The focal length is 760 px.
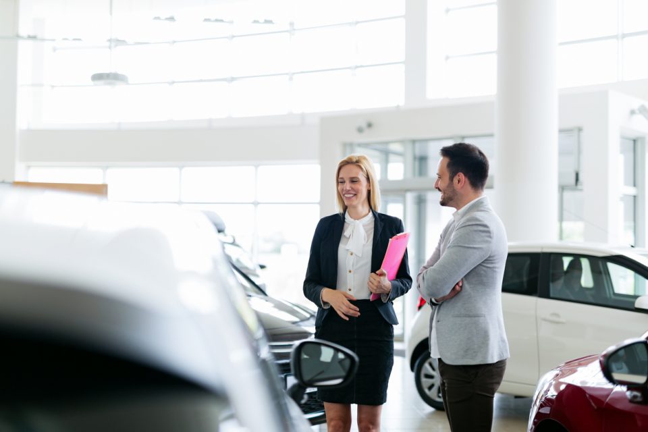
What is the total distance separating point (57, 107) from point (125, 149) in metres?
3.35

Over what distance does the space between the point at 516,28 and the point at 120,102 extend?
12736 mm

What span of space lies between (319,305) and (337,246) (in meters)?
0.27

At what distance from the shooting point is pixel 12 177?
60.5ft

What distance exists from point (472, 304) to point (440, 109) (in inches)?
339

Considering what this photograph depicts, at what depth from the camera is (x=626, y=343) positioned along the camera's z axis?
7.34 feet

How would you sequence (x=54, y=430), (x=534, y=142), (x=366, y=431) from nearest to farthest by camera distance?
1. (x=54, y=430)
2. (x=366, y=431)
3. (x=534, y=142)

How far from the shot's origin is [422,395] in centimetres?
664

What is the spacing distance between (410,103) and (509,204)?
7.00m

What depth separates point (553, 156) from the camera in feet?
29.2

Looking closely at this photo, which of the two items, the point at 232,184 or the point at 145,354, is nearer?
the point at 145,354

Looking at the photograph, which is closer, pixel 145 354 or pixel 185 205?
pixel 145 354

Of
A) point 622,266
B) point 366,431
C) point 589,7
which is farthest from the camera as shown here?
point 589,7

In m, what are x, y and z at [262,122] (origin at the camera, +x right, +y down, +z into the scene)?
(-1.42, -2.15, 17.41)

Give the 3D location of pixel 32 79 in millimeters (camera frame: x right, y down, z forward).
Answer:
(-7565, -3524, 19578)

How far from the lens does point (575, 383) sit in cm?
270

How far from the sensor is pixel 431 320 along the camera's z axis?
2.98m

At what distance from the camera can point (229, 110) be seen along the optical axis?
1867 cm

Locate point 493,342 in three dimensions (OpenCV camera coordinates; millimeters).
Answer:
(623, 466, 2783)

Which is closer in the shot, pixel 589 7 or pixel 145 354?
pixel 145 354

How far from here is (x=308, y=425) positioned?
1.73 meters

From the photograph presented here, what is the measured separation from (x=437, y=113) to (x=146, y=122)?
977 centimetres

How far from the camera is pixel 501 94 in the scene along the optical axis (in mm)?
9148
